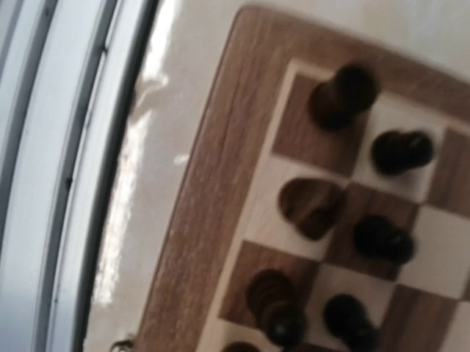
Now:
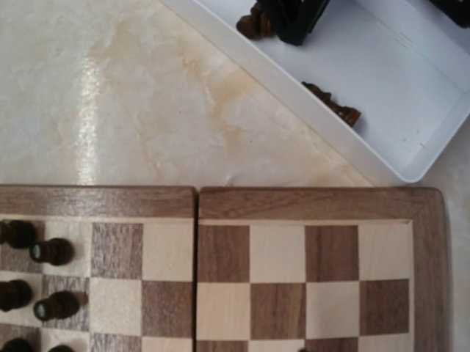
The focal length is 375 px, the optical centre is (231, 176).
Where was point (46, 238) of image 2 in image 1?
[371, 128]
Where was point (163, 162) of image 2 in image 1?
out of view
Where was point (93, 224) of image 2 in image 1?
[446, 128]
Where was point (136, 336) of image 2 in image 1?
[452, 299]
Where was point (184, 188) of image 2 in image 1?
out of view
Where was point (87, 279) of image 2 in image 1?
[416, 205]
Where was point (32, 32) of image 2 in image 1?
out of view
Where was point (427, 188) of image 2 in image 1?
out of view
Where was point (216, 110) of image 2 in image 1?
out of view
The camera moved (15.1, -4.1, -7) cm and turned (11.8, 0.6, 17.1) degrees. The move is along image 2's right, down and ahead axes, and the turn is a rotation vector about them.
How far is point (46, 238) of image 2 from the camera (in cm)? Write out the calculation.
In image 1: (371, 128)
Lens distortion: too large to triangulate
Depth ≈ 20.1 cm
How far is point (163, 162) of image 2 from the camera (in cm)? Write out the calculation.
In image 1: out of view, so can't triangulate
Depth ≈ 23.5 cm
